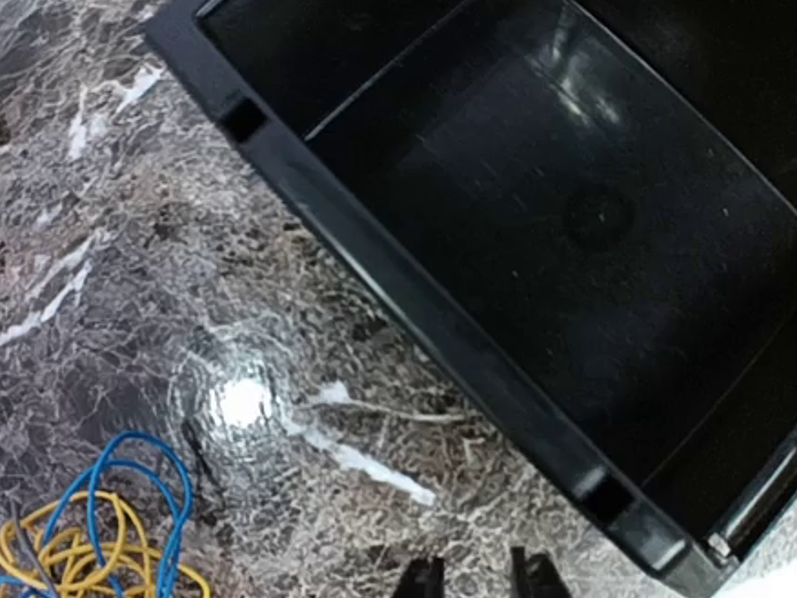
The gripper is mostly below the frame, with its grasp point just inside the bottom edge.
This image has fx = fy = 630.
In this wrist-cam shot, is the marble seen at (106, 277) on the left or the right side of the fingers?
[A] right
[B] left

[B] left

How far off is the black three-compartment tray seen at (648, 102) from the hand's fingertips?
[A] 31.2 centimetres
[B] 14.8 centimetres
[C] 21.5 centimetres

[B] 14.8 centimetres

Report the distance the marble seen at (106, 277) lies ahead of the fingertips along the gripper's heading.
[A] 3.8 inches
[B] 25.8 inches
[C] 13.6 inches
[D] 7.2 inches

[A] 3.8 inches

